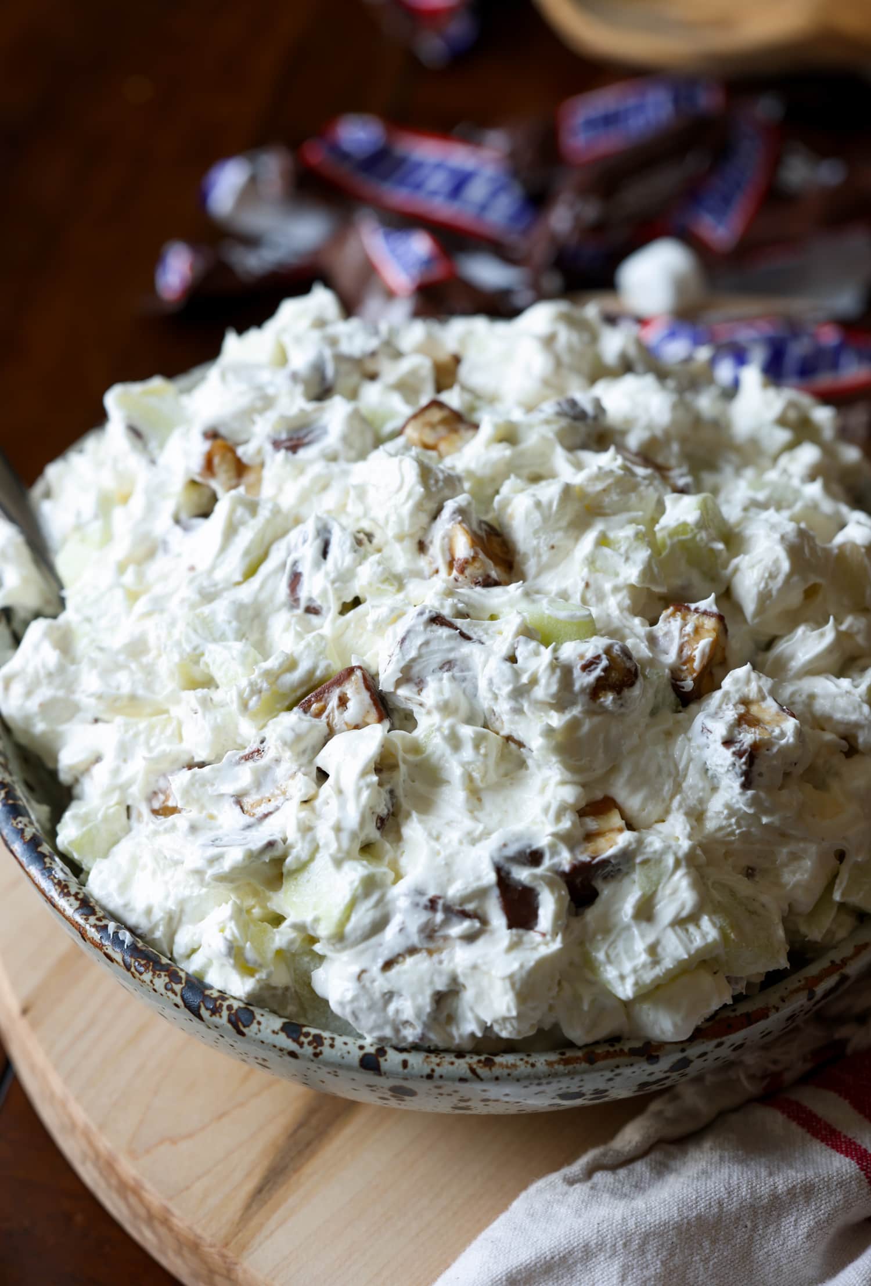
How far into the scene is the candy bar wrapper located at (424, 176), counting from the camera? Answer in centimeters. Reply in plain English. The camera sees the candy bar wrapper located at (424, 176) at a depth of 63.0cm.
